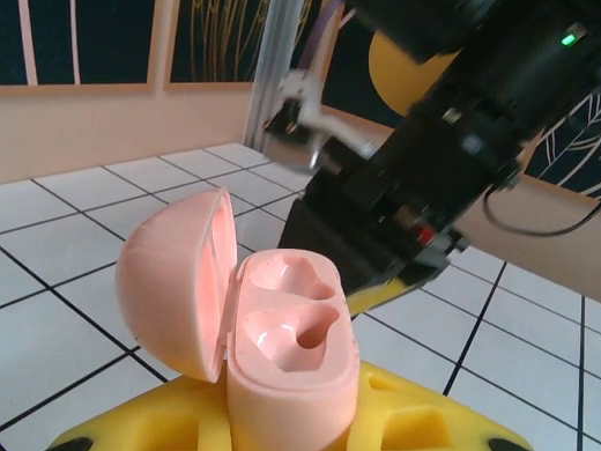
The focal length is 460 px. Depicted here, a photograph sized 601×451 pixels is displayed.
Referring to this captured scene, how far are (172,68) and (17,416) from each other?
0.516m

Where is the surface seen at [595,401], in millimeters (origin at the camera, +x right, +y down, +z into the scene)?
(262, 157, 420)

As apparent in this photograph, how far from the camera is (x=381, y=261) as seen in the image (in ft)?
0.715

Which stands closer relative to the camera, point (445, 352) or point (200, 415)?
point (200, 415)

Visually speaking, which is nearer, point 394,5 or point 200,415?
point 200,415

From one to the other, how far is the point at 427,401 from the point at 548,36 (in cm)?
19.5

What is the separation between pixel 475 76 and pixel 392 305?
30.2 centimetres

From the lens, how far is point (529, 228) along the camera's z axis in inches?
27.21

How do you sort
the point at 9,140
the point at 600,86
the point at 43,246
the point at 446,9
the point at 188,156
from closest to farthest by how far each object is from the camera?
the point at 446,9 < the point at 600,86 < the point at 43,246 < the point at 9,140 < the point at 188,156

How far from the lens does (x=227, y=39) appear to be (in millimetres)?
721

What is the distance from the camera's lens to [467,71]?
221mm

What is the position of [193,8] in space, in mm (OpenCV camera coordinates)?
(-152, -308, 637)

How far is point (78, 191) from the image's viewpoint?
1.734 feet

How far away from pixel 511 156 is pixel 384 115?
1.846 feet

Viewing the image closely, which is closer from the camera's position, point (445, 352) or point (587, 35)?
point (587, 35)

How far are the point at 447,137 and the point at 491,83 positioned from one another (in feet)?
0.099

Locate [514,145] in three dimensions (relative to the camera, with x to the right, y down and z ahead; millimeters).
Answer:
(102, -38, 224)

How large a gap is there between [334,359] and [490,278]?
0.583m

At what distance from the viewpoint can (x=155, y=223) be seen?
70mm

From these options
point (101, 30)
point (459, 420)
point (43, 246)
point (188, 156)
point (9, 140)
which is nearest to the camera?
point (459, 420)

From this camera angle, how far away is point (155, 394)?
7.3 cm

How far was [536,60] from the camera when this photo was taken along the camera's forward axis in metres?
0.208

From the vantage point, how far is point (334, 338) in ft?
0.241
